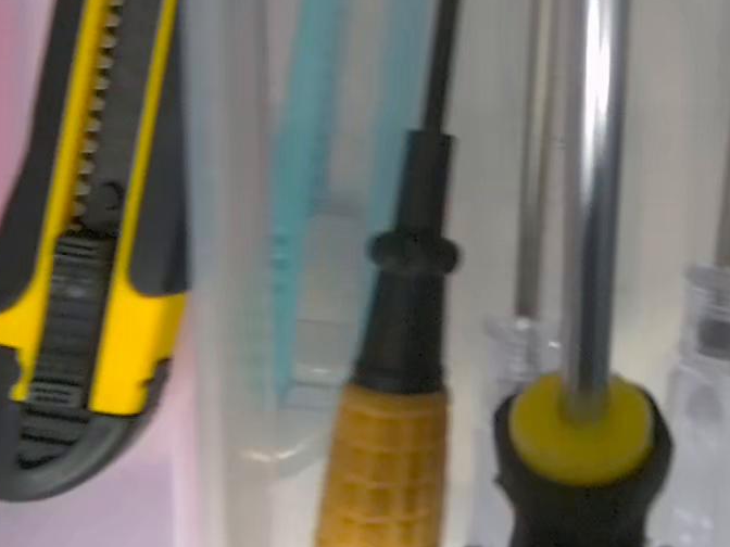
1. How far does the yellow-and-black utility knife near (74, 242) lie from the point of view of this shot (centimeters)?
Around 17 cm.
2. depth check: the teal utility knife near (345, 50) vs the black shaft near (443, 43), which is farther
The teal utility knife.
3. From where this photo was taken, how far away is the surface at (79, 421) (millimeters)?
Around 177 mm.
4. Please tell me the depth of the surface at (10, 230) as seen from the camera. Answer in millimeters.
Around 176 mm.
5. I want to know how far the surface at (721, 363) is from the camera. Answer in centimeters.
Around 13 cm.
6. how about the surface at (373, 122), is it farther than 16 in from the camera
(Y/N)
N.
